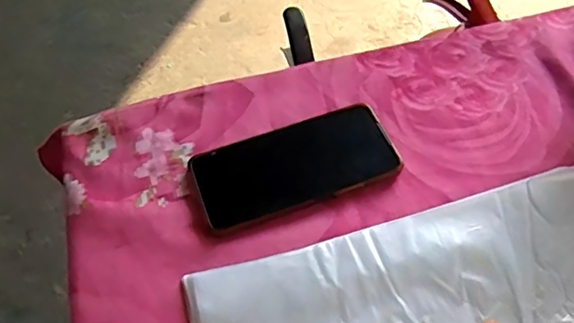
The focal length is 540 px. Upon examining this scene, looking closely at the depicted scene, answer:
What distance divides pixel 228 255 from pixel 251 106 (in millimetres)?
146

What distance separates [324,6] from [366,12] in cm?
11.0

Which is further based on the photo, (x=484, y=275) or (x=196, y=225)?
(x=196, y=225)

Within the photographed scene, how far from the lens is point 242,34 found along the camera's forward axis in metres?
1.346

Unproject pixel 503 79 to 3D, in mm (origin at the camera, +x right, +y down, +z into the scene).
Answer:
(196, -74, 484)

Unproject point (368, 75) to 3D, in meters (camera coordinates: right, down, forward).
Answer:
(0.075, -0.079, 0.496)

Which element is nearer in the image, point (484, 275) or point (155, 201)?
point (484, 275)

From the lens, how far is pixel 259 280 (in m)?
0.379

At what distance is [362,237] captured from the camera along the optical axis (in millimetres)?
395

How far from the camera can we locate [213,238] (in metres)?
0.403

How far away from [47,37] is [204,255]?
1070 mm

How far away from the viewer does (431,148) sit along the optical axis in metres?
0.450

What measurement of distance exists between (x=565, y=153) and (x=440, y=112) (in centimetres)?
10.5

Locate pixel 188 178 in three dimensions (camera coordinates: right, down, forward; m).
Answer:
(-0.081, 0.014, 0.439)

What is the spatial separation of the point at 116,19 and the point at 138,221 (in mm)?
1059

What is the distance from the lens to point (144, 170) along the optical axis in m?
0.447

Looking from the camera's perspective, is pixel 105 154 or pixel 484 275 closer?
pixel 484 275

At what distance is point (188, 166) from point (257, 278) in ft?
0.389

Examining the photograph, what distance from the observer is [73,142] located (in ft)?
1.548

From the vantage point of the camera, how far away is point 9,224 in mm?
1061

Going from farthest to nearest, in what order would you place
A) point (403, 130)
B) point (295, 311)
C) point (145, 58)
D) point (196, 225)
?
point (145, 58) → point (403, 130) → point (196, 225) → point (295, 311)

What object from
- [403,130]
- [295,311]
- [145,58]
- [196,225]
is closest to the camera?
[295,311]

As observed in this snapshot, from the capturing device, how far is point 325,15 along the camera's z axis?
53.36 inches
